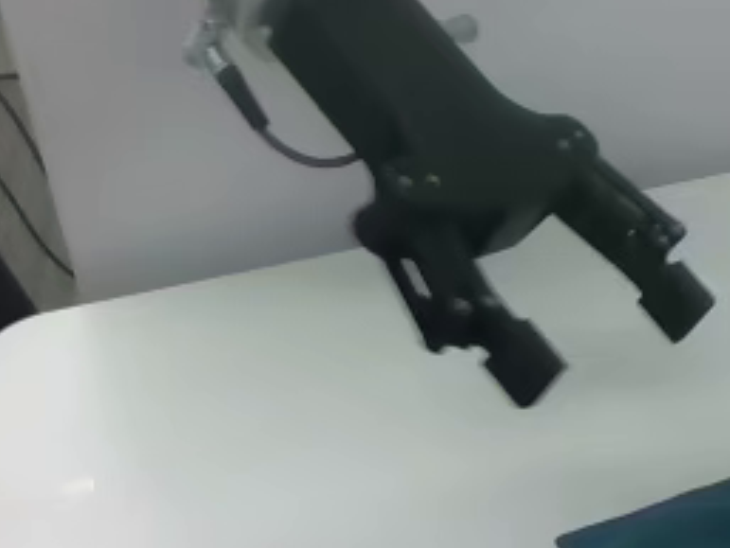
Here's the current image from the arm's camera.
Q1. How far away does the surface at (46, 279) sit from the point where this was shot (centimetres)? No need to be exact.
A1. 192 cm.

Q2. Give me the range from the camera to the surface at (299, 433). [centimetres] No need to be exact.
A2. 69 cm.

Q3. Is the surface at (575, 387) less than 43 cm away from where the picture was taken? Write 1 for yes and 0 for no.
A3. 0

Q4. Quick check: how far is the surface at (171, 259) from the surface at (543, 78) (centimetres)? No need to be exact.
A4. 21 cm.

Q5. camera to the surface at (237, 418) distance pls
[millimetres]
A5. 706 mm.

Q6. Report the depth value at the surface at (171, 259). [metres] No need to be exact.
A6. 0.86 m.

